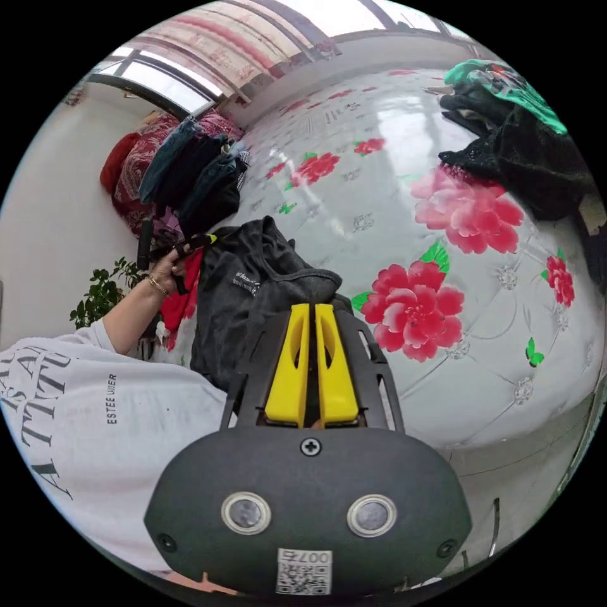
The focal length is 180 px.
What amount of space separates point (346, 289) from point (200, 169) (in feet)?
2.044

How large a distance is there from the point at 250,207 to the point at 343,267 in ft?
1.212

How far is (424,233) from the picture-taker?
19.1 cm

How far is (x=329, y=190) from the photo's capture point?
0.983 feet

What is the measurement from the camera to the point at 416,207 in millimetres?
202

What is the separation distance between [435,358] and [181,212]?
81.4 cm

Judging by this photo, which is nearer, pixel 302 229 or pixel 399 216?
pixel 399 216

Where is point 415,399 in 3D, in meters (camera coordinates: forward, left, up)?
(0.156, -0.120, -0.097)

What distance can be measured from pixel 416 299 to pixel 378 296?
1.88 inches

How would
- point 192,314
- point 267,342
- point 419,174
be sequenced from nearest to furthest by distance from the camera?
point 267,342
point 419,174
point 192,314

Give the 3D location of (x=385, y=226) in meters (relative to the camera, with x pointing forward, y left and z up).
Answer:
(0.224, -0.117, 0.120)

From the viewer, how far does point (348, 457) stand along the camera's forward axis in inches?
1.60

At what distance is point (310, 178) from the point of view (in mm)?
341

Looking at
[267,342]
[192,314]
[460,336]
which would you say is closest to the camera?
[267,342]

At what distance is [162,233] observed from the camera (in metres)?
0.773

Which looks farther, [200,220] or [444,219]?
[200,220]

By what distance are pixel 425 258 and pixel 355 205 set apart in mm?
148

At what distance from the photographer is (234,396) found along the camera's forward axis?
0.214ft

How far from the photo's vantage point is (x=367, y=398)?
6.2 cm

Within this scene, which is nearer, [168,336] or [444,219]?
[444,219]

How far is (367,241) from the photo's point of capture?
0.769ft

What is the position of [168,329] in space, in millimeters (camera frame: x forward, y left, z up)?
(512, 472, -69)

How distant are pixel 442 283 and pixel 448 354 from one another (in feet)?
0.266
